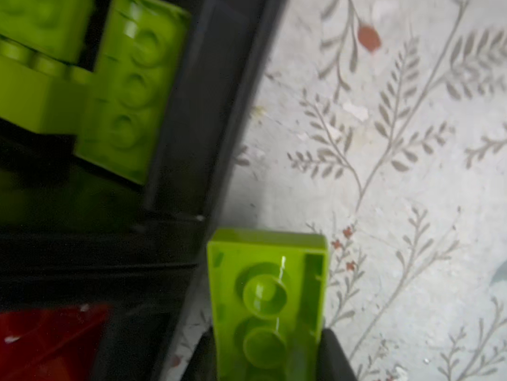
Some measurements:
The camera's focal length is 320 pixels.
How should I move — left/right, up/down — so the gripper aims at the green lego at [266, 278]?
0.0 inches to the right / 1.0 inches up
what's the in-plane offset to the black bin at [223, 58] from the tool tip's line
0.5 inches to the left / 2.9 inches up
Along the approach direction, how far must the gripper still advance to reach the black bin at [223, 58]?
1.4 inches
